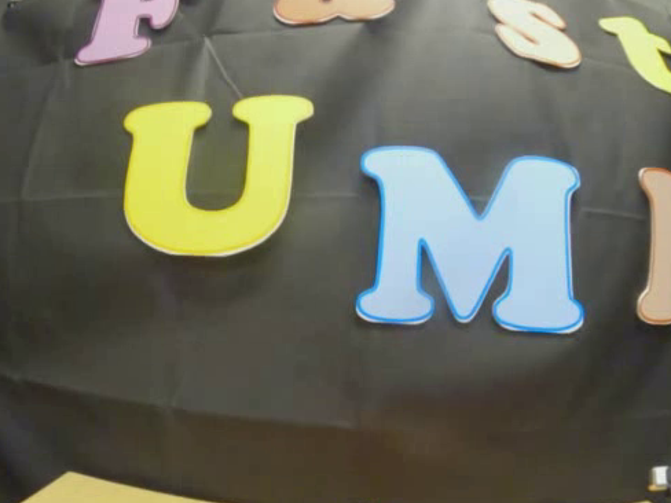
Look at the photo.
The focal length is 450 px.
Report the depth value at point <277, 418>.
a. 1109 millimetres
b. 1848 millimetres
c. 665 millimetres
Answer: c. 665 millimetres
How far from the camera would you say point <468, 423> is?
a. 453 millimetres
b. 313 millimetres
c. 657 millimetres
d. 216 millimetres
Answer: c. 657 millimetres
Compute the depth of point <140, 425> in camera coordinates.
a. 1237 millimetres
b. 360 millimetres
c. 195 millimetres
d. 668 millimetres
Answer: d. 668 millimetres
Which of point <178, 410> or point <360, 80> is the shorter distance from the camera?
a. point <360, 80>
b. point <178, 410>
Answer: b. point <178, 410>
